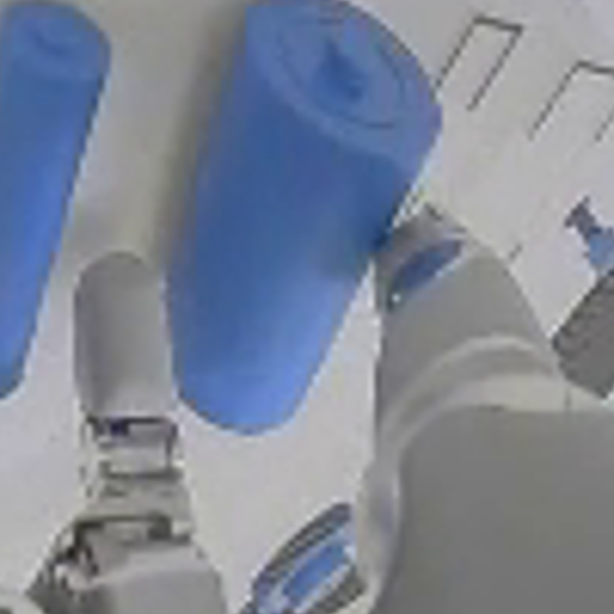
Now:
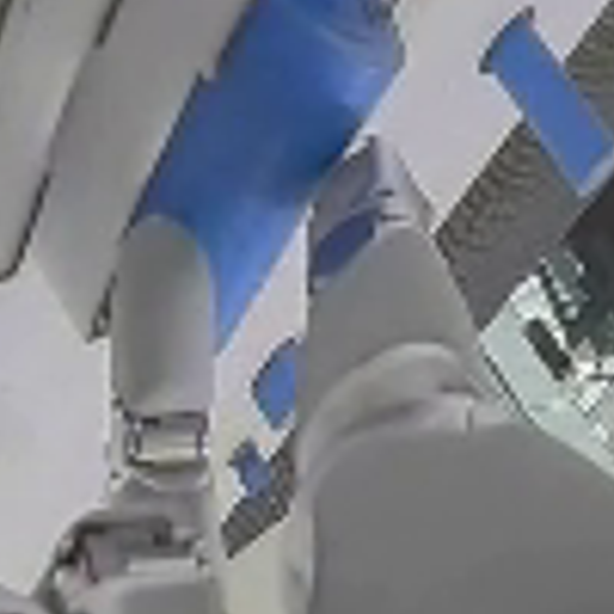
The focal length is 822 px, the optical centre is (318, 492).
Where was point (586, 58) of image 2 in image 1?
out of view
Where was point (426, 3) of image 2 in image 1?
out of view
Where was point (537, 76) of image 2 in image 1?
out of view
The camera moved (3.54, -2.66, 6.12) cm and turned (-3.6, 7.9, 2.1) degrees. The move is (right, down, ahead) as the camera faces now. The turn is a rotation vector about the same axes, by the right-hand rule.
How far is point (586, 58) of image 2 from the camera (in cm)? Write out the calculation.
Match in image 1: out of view, so can't triangulate
Depth by eye ≈ 33.6 cm
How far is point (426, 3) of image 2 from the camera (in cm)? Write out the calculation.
Match in image 1: out of view, so can't triangulate
Depth by eye ≈ 18.0 cm
